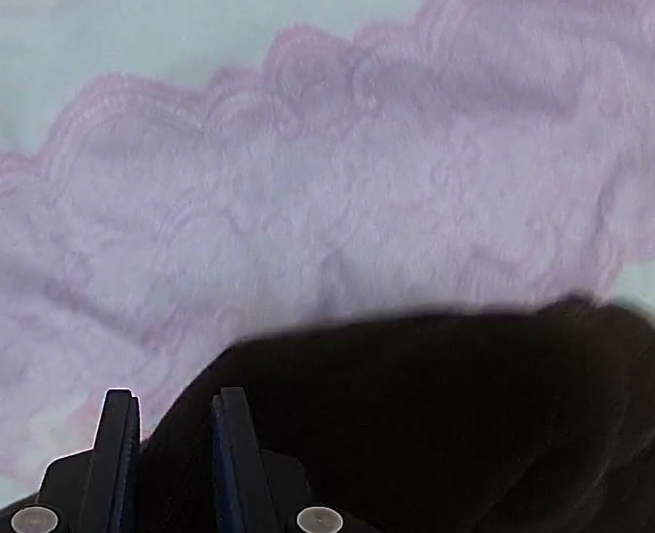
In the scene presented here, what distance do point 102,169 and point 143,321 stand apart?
0.172 ft

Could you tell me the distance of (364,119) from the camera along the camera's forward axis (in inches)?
7.51

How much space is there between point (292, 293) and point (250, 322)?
16 mm

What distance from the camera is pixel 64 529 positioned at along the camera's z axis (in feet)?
0.215

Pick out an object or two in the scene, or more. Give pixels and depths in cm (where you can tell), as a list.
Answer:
- sheet (66, 14): 19.2 cm
- pants (437, 411)

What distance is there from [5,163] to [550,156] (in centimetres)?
18.9

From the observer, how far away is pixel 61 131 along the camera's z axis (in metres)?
0.188

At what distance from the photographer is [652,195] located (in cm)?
19.9

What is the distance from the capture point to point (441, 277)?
19.1cm

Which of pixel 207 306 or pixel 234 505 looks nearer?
pixel 234 505

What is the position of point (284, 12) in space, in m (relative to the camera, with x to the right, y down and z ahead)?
(-0.012, -0.087, 0.193)

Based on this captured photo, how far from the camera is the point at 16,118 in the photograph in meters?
0.187

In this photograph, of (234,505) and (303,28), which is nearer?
(234,505)

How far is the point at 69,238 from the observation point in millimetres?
185

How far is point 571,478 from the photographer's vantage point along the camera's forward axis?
146 millimetres

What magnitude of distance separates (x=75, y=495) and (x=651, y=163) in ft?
0.694

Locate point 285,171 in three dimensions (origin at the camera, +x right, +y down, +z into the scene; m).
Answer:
(-0.013, -0.030, 0.189)

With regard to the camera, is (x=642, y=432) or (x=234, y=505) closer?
(x=234, y=505)
